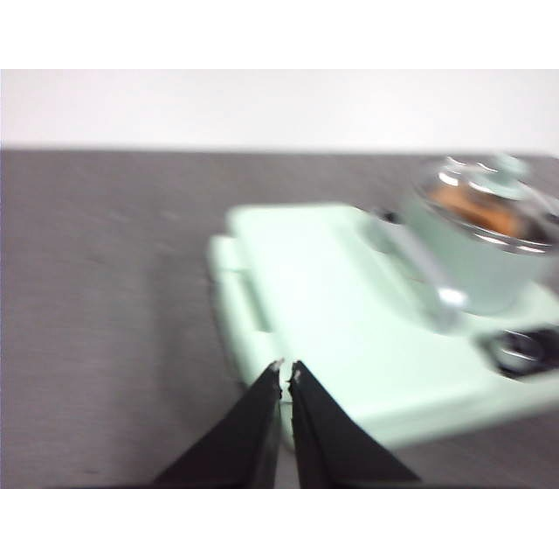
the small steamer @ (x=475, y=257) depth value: 14.7 inches
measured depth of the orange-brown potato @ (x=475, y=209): 16.1 inches
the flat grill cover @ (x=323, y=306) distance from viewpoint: 13.1 inches
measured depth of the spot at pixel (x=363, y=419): 10.5 inches
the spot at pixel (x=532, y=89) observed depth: 32.7 inches
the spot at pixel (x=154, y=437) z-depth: 12.6 inches
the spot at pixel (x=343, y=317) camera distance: 12.8 inches
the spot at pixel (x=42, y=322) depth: 15.1 inches
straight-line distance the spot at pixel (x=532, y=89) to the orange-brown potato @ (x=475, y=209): 24.5 inches
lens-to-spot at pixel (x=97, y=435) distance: 12.3 inches
